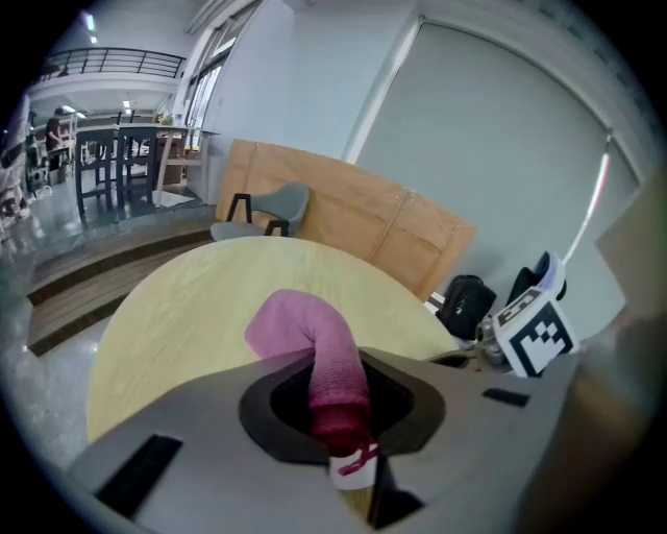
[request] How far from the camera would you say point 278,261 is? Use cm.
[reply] 30.1
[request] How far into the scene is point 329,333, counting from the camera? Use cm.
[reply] 9.4
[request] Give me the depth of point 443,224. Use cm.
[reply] 69.8
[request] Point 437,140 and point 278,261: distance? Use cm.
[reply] 114.9
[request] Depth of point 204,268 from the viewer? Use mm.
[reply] 206
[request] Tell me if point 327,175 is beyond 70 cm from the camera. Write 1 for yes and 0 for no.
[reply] 1
